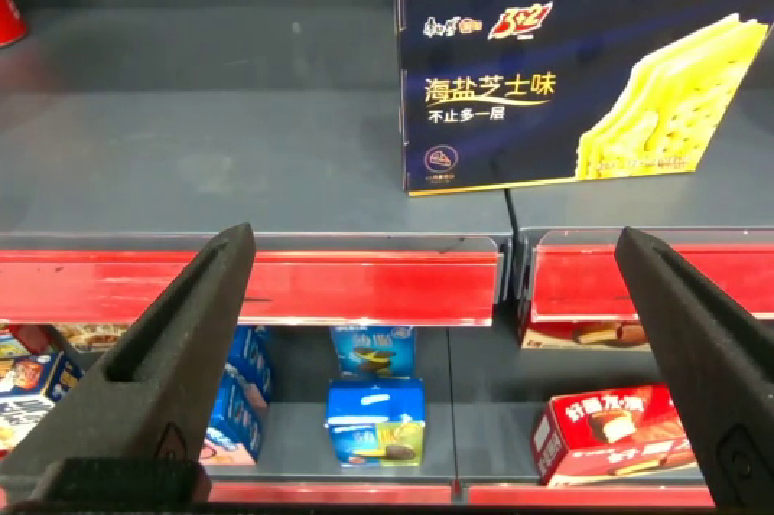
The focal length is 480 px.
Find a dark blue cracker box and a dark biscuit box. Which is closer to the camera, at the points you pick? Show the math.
Dark blue cracker box: at (376, 423), depth ≈ 45.8 cm
Dark biscuit box: at (566, 88), depth ≈ 21.7 cm
Depths: 21.7 < 45.8
Closer: dark biscuit box
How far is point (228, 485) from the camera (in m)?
0.531
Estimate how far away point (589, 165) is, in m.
0.250
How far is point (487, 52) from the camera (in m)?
0.201
